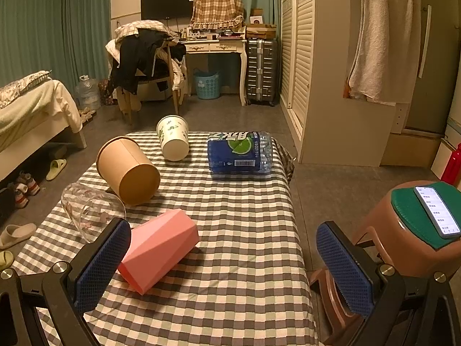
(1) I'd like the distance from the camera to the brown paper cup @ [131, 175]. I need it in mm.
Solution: 299 mm
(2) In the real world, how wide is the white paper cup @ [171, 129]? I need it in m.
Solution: 0.059 m
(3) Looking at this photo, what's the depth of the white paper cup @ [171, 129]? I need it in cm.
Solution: 44.0 cm
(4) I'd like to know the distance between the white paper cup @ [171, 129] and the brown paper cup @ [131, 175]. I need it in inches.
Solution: 6.5 in
